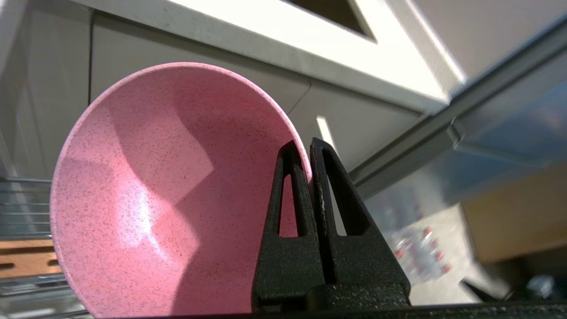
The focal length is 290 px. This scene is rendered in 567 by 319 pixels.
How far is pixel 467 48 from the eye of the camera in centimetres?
57.3

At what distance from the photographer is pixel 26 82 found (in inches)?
14.67

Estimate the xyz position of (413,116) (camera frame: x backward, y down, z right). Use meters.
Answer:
(-0.683, -0.120, 0.318)

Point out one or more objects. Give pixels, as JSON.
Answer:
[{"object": "pink bowl", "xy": [168, 194]}]

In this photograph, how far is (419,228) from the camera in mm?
1304

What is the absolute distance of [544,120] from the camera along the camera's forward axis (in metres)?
0.643

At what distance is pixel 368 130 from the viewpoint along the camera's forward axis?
0.708 m

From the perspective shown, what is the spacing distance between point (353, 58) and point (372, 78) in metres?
0.050

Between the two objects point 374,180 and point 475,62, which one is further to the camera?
point 374,180

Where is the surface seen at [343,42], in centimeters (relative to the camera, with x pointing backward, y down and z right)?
(-50.7, -22.1, 11.1)

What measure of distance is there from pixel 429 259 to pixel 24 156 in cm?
138.6

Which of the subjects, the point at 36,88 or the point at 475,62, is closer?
the point at 36,88

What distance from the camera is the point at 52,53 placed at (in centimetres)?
35.3

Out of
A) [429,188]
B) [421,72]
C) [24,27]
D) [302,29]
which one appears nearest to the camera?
[24,27]

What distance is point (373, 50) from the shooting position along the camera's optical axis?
0.559 m

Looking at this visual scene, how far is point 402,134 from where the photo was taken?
0.751m

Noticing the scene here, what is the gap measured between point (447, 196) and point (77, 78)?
108.8 cm

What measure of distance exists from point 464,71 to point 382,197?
1.372 ft
